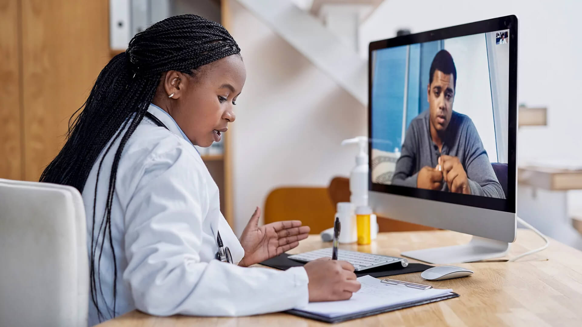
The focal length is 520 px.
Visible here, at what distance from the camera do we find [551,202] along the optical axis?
7.24ft

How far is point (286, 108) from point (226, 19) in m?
0.54

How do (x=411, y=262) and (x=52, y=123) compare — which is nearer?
(x=411, y=262)

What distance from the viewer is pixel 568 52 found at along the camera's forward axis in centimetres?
231

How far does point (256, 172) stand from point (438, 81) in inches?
61.1

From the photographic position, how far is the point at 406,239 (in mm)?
1573

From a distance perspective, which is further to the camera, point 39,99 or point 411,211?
point 39,99

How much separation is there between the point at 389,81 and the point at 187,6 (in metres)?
1.53

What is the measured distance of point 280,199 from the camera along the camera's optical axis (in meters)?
2.48

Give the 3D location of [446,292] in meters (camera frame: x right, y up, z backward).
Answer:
(0.28, -0.23, -0.93)

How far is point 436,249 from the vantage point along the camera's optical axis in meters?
1.38

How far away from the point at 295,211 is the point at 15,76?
1493 millimetres

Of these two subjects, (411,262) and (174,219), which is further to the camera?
(411,262)

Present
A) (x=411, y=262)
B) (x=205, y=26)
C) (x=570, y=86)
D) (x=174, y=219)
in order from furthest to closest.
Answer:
1. (x=570, y=86)
2. (x=411, y=262)
3. (x=205, y=26)
4. (x=174, y=219)

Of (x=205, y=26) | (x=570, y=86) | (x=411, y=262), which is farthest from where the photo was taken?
(x=570, y=86)

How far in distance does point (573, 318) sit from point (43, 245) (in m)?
0.83

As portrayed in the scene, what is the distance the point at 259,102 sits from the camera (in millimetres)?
2676

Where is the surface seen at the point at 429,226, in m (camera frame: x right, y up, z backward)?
(0.36, -0.16, -1.34)

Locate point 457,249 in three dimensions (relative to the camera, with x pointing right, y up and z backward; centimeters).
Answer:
(44, -23, -136)

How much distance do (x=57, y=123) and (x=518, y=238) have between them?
211 centimetres

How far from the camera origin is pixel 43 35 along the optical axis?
98.7 inches

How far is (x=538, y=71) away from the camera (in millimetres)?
2348

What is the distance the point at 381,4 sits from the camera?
2.47m
